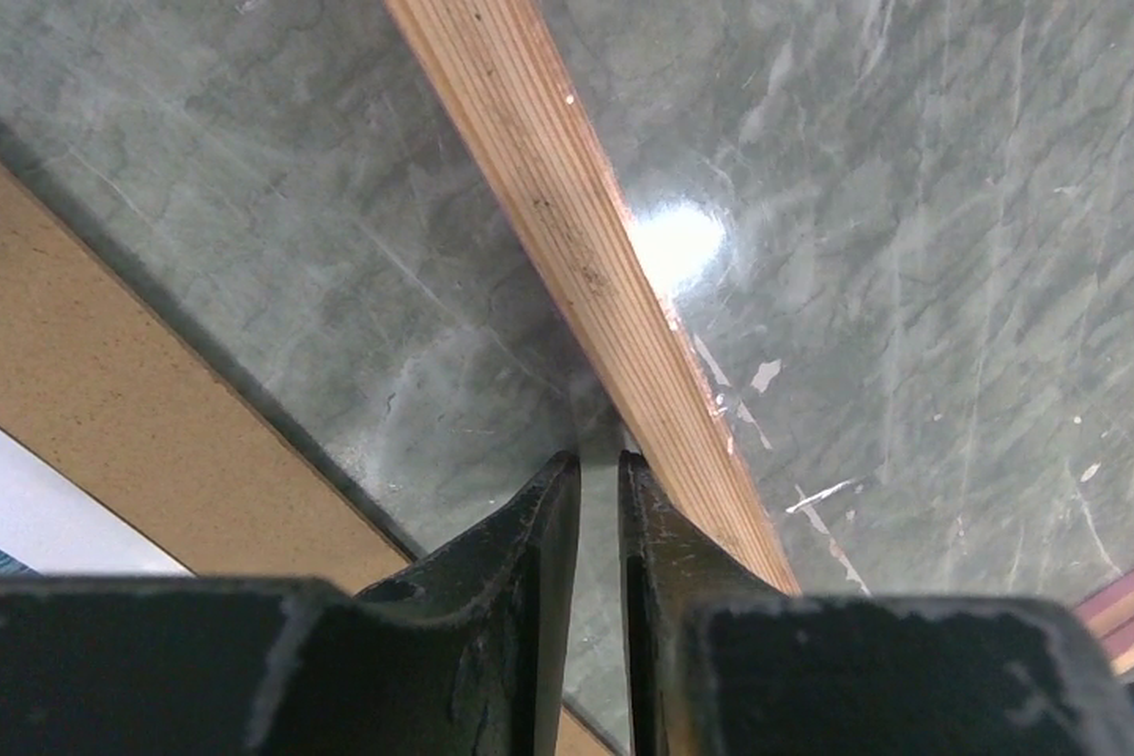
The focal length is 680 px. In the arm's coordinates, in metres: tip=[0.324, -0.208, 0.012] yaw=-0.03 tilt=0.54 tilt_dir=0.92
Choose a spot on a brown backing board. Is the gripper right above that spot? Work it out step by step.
Brown backing board: pixel (81, 374)
Spot straight below the gripper: (590, 453)
Offset right in the picture ≈ -0.086 m
Offset up in the picture ≈ 0.034 m
Picture right, in the arm's axes = (cos(yaw), sin(yaw)) = (cos(-0.03), sin(-0.03)) = (1.000, -0.030)
Picture up, in the arm's axes = (-sin(yaw), cos(yaw)) = (0.030, 1.000)
Move = offset right × picture right + offset up × picture up = -0.086 × (1.000, -0.030) + 0.034 × (0.030, 1.000) = (-0.085, 0.037) m
Goal = tip + move = (0.324, -0.208) + (-0.085, 0.037) = (0.239, -0.171) m
Length of the move = √((-0.085)² + 0.037²) = 0.093 m
Lined up (within 0.02 m)? 0.093 ≥ 0.02, so no
